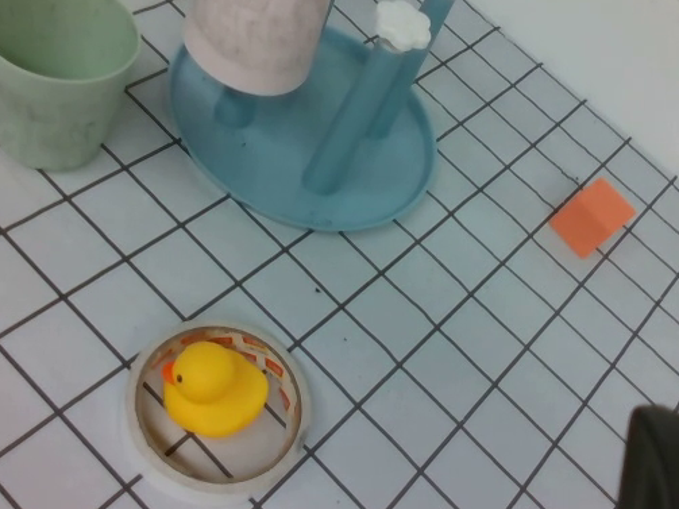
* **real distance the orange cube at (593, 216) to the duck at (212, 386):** 0.299 meters.
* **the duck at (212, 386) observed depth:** 0.379 meters.
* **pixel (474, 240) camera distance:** 0.543 meters.
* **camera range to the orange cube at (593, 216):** 0.549 meters.
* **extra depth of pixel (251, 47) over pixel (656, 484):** 0.337 meters.
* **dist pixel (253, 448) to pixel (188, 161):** 0.181 meters.
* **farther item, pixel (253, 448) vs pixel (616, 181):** Pixel (616, 181).
